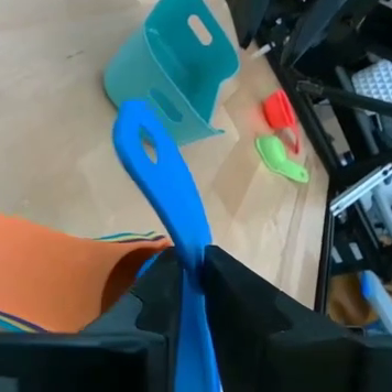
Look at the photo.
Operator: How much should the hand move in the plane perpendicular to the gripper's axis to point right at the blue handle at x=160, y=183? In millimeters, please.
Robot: left: 9 mm, up: 26 mm
